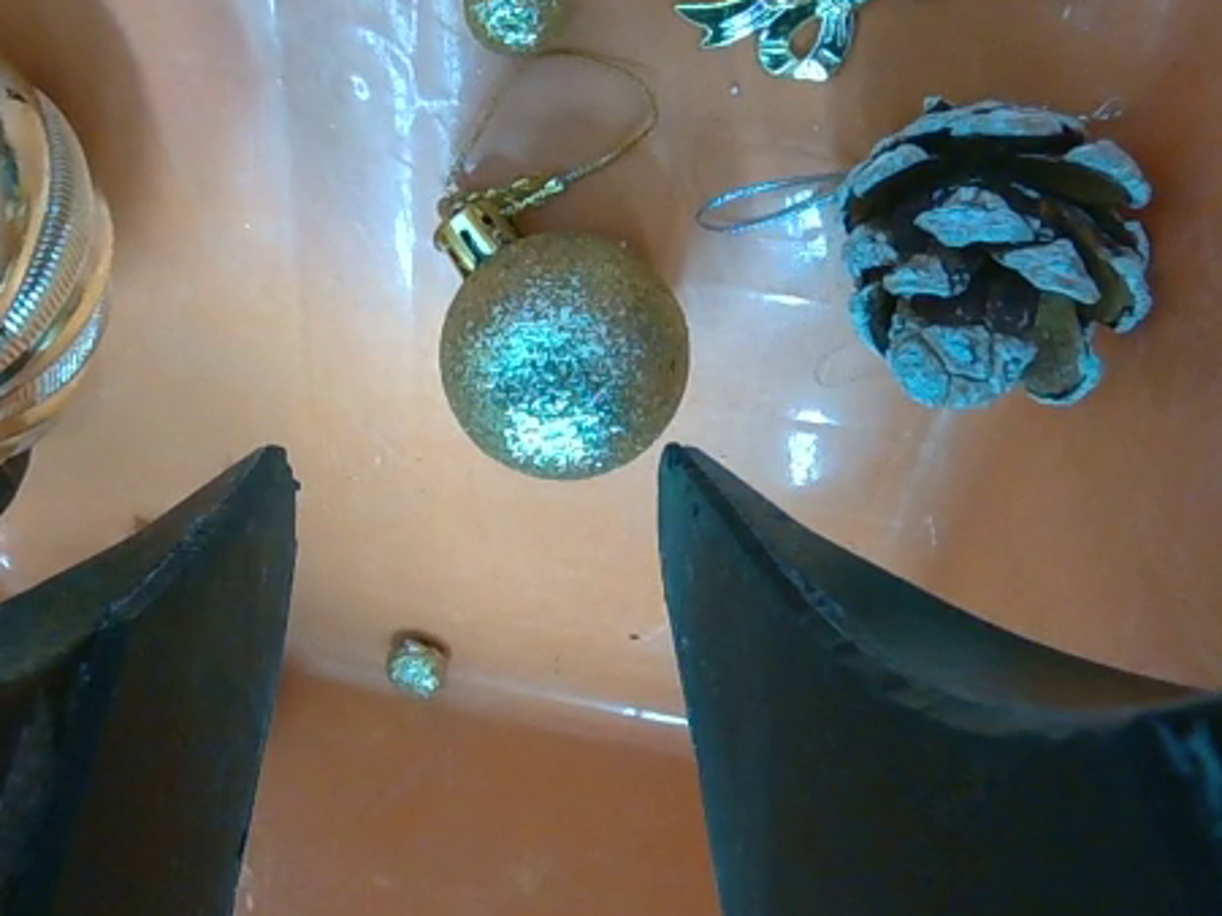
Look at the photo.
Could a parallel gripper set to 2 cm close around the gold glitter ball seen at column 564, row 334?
No.
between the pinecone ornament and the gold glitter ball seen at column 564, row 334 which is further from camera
The gold glitter ball.
